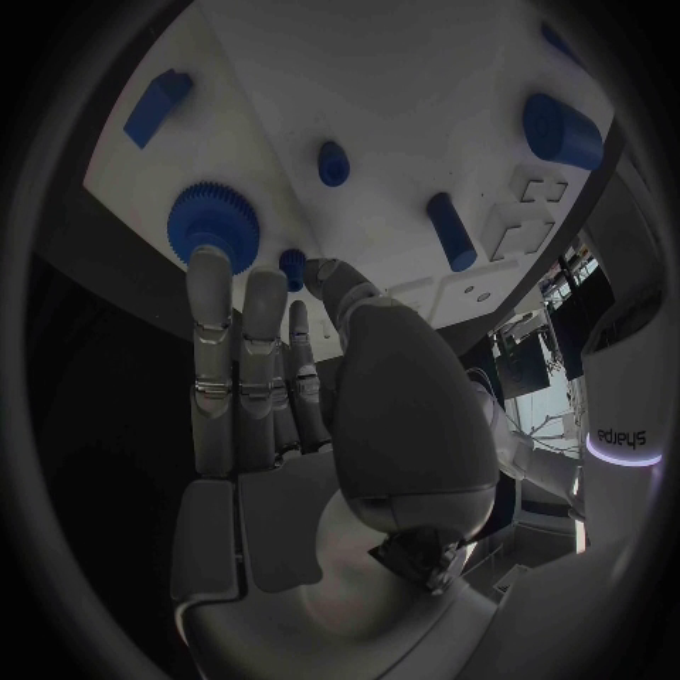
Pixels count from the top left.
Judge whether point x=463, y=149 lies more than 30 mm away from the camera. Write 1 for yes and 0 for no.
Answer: 1
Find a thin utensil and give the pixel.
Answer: I can't spot any thin utensil.
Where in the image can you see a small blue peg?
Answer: x=293, y=264
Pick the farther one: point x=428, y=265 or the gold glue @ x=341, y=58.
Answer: No gold glue in view, so I can't say.
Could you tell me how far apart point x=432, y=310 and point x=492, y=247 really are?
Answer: They're about 129 mm apart.
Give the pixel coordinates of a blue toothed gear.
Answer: x=214, y=225
